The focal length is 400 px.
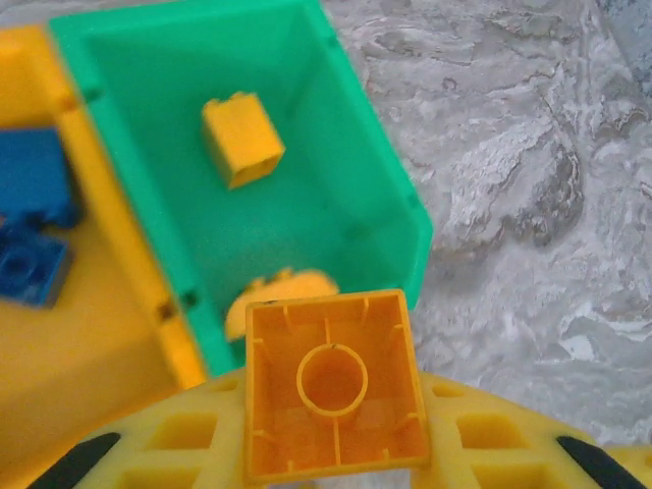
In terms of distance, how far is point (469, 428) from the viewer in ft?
0.223

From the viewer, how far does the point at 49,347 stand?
196 mm

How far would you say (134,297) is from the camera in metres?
0.213

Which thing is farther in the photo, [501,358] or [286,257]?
[501,358]

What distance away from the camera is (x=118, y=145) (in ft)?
0.503

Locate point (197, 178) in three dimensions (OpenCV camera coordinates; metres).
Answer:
(-0.079, -0.039, 0.237)

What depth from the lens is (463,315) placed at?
28.4cm

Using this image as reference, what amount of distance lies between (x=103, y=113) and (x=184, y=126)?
0.088 metres

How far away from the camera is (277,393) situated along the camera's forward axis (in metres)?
0.079

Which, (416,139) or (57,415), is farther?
(416,139)

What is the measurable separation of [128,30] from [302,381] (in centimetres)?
16.8

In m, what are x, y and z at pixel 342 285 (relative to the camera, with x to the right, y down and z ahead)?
(0.008, 0.026, 0.255)

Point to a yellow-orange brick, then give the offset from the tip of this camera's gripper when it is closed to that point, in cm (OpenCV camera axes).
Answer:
(334, 383), offset (-0.1, -0.8, -1.5)

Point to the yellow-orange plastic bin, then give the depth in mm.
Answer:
(102, 336), 204 mm

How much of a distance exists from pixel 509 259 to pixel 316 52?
0.691 ft

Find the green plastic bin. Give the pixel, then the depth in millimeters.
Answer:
(317,195), 260 millimeters

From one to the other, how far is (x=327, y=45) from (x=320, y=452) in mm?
187

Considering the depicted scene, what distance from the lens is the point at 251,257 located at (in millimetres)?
239

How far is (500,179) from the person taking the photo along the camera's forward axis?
1.053ft

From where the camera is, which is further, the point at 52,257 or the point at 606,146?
the point at 606,146
